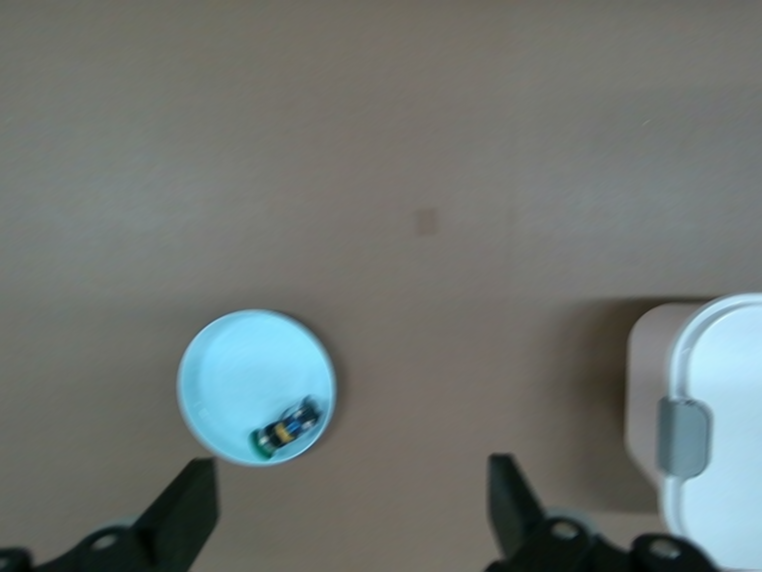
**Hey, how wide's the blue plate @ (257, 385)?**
About 185 mm

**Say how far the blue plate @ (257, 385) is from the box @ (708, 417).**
About 453 mm

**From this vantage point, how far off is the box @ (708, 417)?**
About 376 mm

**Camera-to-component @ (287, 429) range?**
About 517 mm

